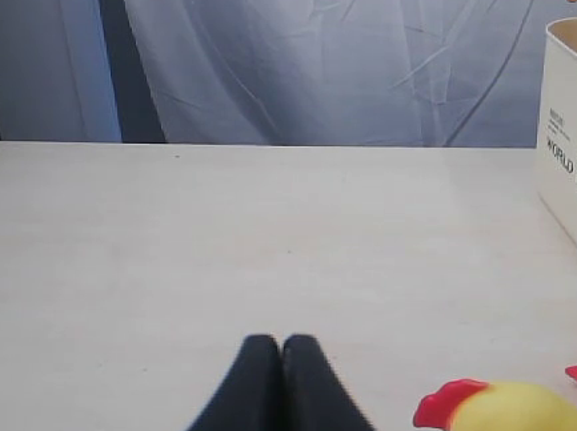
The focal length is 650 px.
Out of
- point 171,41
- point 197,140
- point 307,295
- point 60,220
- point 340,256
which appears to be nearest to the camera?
point 307,295

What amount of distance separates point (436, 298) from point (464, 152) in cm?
26.2

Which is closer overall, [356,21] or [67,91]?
[356,21]

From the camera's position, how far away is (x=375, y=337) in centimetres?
42.6

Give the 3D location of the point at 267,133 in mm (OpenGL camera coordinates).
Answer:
(-30, 116, -922)

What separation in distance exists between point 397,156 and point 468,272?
211mm

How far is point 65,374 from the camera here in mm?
402

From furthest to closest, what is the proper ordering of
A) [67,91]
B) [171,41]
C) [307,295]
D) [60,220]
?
[67,91]
[171,41]
[60,220]
[307,295]

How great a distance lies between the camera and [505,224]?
1.798ft

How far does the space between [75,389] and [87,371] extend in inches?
0.58

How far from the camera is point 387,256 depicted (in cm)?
51.0

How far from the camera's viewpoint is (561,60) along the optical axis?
0.491 metres

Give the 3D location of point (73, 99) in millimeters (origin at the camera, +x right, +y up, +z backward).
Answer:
(-355, 193, -1079)

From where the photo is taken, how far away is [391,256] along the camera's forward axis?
0.510 m

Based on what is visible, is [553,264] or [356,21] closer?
[553,264]

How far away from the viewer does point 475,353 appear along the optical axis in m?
0.412

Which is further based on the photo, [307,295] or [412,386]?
[307,295]

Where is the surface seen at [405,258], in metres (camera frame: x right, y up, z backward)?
(0.090, -0.033, -0.506)

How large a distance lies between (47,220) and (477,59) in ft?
1.702

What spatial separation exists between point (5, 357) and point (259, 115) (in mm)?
561

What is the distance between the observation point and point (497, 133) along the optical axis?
0.827 metres

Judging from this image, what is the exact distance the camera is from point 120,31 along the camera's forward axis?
979 mm

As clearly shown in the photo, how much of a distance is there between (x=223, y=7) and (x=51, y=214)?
0.397 meters
